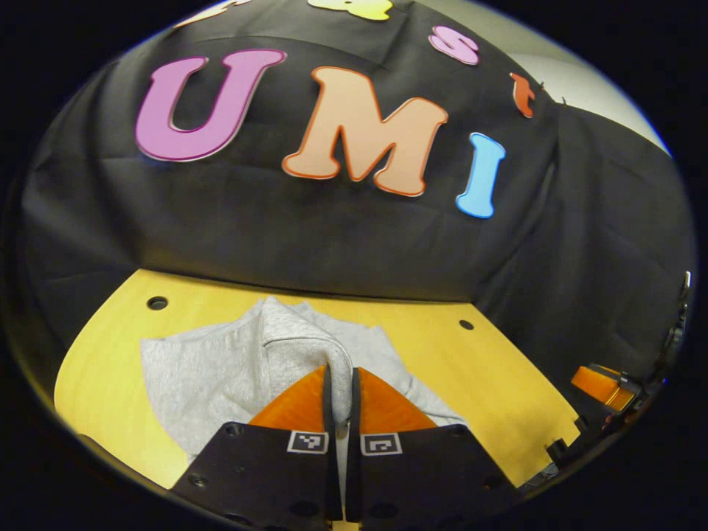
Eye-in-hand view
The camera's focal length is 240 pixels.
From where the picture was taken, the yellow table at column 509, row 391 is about 36 cm away.
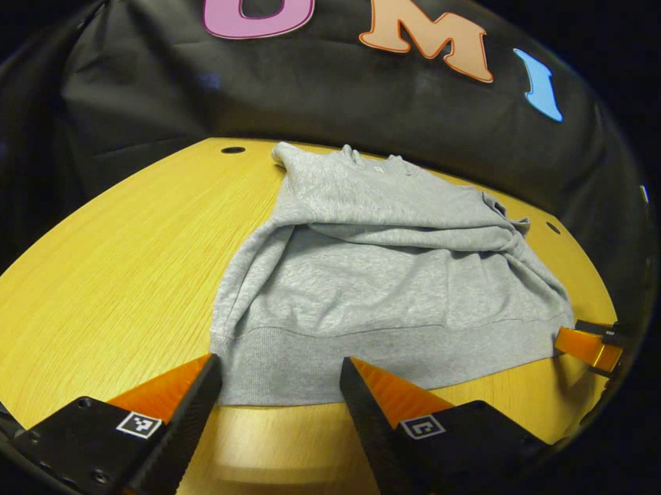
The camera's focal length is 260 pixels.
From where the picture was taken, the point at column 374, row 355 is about 15 cm away.
